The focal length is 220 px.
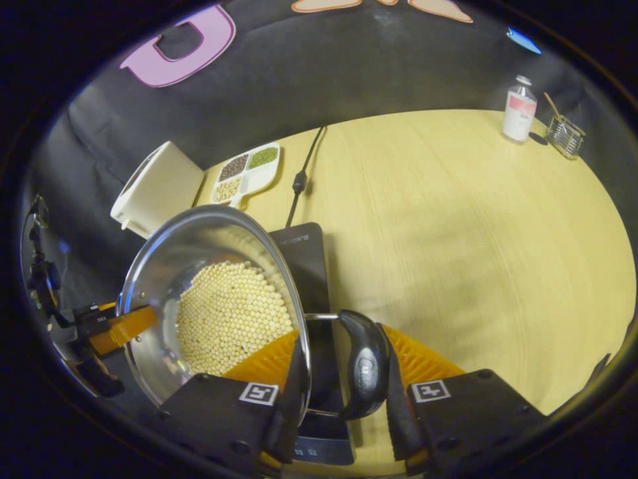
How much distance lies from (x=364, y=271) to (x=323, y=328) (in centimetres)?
9.8

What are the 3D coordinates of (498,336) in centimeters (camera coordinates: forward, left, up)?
(14.1, -18.6, -11.7)

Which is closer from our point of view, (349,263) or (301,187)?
(349,263)

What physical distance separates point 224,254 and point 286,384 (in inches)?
6.74

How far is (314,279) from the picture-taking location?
0.620ft

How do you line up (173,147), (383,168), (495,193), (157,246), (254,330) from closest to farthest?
(254,330)
(157,246)
(495,193)
(383,168)
(173,147)

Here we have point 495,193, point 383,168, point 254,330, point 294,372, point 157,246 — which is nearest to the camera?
point 294,372

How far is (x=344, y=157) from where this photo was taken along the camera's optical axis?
0.346 metres

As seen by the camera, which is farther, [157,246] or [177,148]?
[177,148]

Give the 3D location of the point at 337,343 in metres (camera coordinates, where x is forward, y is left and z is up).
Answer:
(0.158, -0.013, -0.098)

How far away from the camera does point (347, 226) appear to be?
0.898 ft

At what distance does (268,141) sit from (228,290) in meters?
0.402

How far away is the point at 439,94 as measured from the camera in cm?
31.0

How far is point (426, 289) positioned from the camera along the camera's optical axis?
0.202 m

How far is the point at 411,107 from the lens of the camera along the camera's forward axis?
0.363 m

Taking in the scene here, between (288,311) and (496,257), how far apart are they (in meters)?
0.239

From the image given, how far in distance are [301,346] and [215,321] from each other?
0.435 ft

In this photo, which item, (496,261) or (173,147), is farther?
(173,147)

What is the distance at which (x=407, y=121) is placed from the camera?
35.8cm

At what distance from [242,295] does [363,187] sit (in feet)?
0.748

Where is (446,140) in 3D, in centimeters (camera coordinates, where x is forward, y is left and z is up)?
(30.0, -22.6, 20.9)

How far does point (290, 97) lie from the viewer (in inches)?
13.38

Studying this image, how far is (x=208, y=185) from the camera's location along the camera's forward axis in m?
0.434
